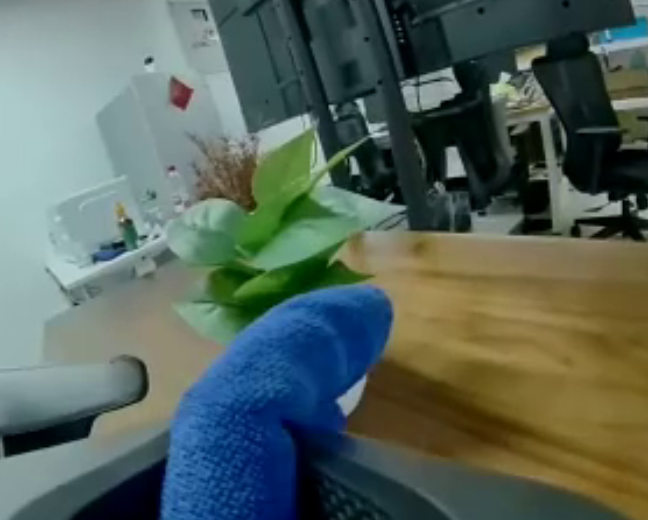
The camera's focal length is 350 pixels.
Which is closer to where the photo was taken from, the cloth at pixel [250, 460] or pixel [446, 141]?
the cloth at pixel [250, 460]

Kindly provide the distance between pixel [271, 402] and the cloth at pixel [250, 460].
1.5 cm

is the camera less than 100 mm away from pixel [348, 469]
yep

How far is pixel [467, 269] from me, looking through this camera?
42.6 cm

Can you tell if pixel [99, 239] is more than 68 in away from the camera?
nope

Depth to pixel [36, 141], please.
146.2 cm

